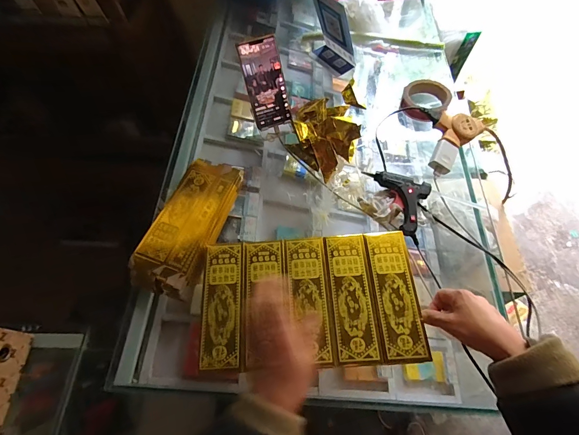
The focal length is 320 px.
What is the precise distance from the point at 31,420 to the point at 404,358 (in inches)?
30.49

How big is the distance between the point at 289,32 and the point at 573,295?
4.687 feet

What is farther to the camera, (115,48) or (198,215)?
(115,48)

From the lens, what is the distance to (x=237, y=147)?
74.2 centimetres

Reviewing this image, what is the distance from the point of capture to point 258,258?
51.9 cm

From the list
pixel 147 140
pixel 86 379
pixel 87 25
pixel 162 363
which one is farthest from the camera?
pixel 147 140

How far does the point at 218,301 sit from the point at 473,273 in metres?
0.574

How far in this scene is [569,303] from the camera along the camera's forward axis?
1.235 m

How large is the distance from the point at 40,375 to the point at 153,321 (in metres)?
0.410

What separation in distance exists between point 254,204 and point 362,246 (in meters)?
0.253

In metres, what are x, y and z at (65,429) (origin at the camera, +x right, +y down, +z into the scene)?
(-0.452, 0.427, 0.650)

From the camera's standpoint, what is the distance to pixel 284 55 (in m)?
0.938

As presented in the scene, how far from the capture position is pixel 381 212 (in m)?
0.577

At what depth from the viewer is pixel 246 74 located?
0.598 m

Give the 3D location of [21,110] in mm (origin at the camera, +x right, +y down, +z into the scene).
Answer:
(-1182, -471, 1422)

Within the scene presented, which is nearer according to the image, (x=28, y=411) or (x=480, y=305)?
(x=480, y=305)

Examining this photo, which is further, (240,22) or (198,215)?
(240,22)

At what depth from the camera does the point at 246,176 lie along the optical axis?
69.8 centimetres

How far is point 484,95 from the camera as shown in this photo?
1.511 metres

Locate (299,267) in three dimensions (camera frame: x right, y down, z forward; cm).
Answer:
(1.7, 7.8, 50.9)

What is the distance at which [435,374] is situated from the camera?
0.617 m

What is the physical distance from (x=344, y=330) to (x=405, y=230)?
19.8 cm

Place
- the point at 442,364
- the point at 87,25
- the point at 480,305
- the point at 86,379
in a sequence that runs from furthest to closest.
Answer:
the point at 87,25 > the point at 86,379 > the point at 442,364 > the point at 480,305
